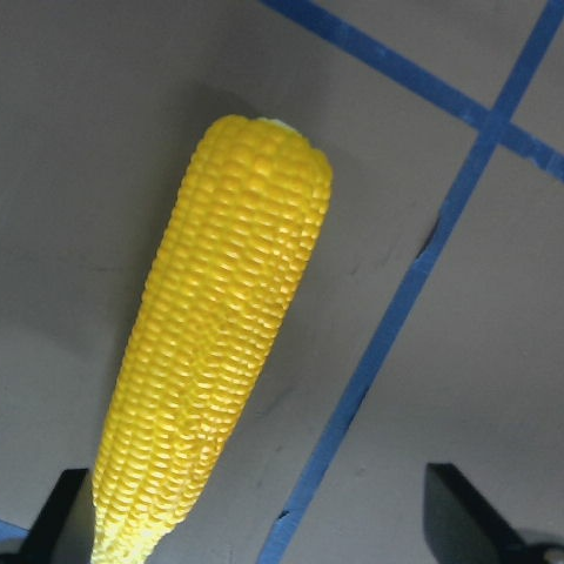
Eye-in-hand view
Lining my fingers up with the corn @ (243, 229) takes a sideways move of 0.2 centimeters left.
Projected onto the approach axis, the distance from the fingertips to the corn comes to 2.1 centimeters.
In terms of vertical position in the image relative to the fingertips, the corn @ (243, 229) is further up.
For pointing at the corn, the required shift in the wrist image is up.
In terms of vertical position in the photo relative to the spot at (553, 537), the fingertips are further up.
